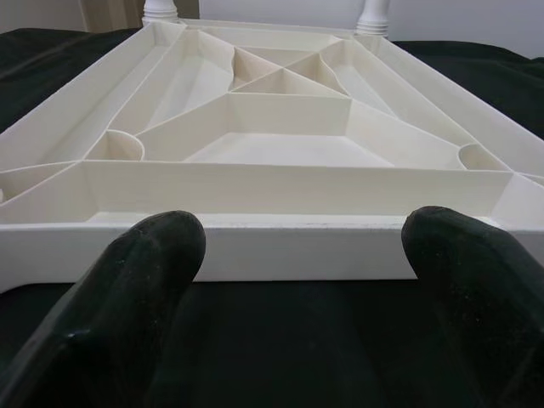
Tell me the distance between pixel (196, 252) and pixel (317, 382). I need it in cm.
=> 6.5 centimetres
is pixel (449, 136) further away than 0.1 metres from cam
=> yes
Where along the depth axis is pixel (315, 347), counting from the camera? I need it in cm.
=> 12.9 centimetres
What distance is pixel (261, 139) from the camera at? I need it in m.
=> 0.262 metres
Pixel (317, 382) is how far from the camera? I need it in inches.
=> 4.7 inches
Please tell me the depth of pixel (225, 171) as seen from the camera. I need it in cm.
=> 16.5 centimetres
